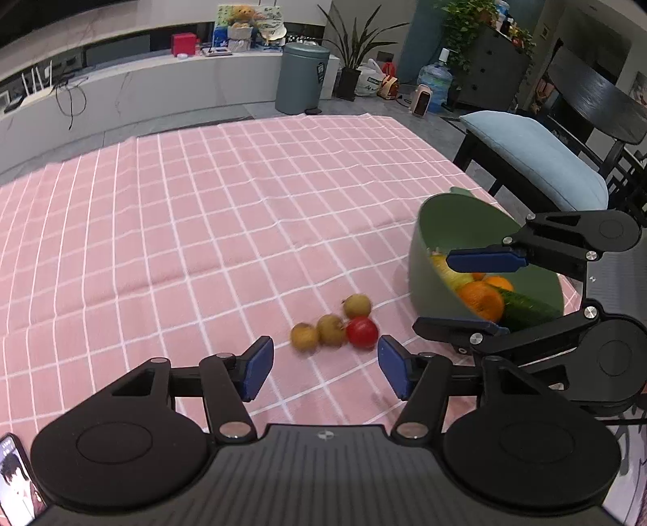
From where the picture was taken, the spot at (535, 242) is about 0.148m away.
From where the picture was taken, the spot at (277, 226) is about 0.334m away.
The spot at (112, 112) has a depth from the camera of 1.045m.
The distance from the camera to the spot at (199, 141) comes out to 0.425m.
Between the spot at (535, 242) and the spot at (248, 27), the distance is 1.737m.
